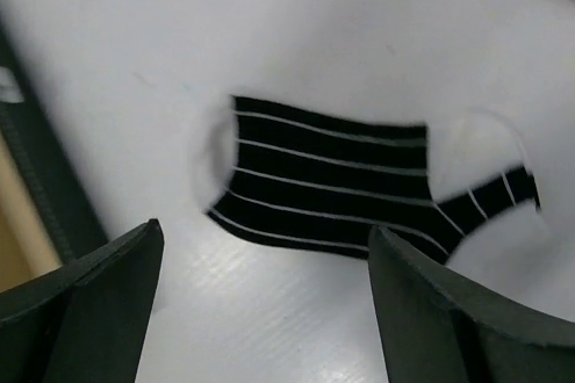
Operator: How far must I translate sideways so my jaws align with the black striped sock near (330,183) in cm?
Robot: right 3.3 cm
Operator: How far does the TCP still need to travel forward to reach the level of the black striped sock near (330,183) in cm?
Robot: 8.9 cm
